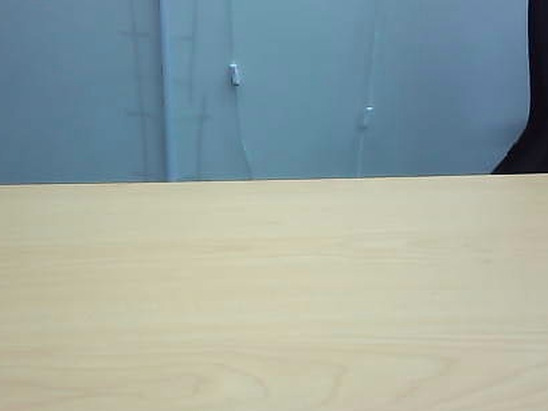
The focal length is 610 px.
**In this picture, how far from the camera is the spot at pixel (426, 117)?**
209.7 cm

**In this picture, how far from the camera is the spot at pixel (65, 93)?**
191.8 cm

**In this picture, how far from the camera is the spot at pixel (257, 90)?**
199.4 cm

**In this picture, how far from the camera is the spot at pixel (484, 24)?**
200.3 cm

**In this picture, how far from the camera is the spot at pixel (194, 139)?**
203.2 cm

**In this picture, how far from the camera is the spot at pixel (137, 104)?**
196.3 cm

